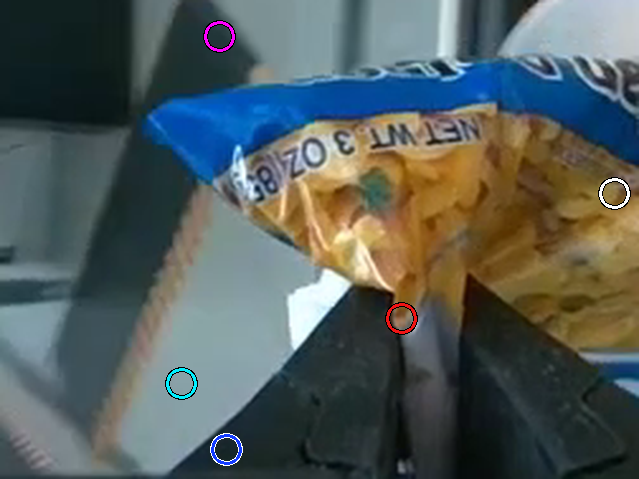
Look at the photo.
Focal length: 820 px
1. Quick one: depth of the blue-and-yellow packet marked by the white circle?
0.10 metres
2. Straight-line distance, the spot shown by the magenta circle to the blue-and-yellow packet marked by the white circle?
1.98 metres
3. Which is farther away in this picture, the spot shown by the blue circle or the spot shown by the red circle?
the spot shown by the red circle
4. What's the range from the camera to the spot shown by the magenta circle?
2.00 metres
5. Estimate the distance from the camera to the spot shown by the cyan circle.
1.96 metres
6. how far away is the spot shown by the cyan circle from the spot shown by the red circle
1.92 metres
